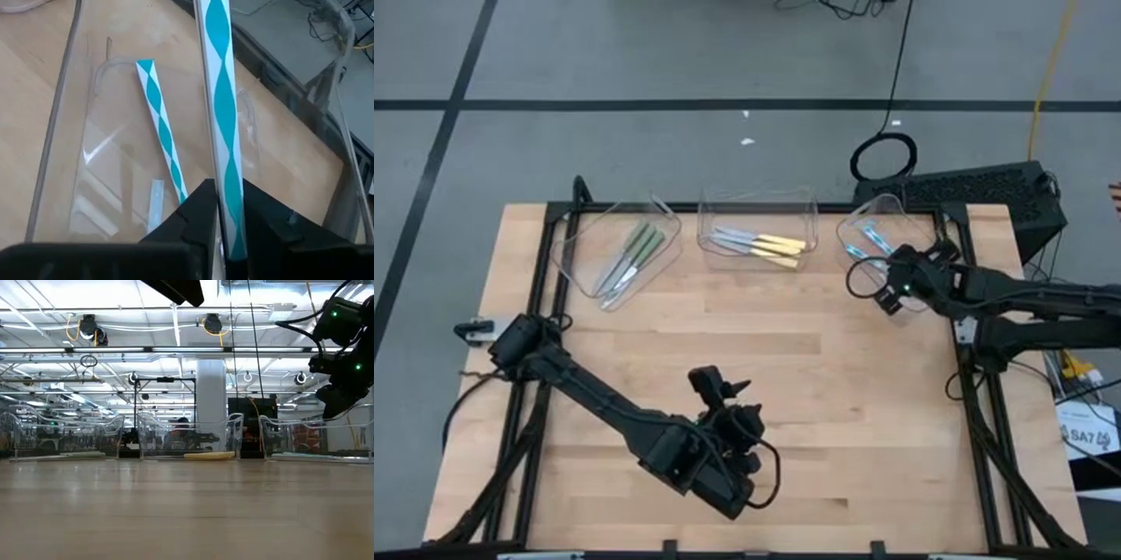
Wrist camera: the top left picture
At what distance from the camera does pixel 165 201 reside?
190mm

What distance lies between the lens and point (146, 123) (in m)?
0.211

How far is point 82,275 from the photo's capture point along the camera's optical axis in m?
0.036

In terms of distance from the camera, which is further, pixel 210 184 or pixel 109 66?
pixel 109 66

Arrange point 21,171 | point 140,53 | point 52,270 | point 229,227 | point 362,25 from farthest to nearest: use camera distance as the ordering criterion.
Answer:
point 362,25 > point 140,53 > point 21,171 > point 229,227 > point 52,270

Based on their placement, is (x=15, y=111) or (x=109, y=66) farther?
(x=109, y=66)

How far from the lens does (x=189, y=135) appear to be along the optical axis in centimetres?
22.0

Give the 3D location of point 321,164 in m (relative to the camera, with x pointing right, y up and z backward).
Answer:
(0.136, -0.025, -0.262)

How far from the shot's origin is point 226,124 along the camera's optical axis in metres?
0.078

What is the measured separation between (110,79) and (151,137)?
2.29 inches

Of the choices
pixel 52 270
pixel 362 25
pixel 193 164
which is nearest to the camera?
pixel 52 270

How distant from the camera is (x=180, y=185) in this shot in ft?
0.652

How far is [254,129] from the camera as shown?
247 millimetres

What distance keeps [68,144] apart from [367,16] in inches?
109.50

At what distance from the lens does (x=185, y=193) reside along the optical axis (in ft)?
0.648

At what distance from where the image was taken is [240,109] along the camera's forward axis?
0.249m

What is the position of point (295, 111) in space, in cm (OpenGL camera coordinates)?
(11.4, 3.1, -27.5)

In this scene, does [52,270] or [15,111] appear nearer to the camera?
[52,270]

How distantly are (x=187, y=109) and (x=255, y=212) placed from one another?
0.528 feet

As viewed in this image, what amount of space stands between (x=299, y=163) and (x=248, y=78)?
0.323 ft

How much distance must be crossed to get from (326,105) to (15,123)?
270mm

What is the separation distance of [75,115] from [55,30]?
0.077 metres

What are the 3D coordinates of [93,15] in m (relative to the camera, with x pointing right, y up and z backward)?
(-0.081, 0.108, -0.235)
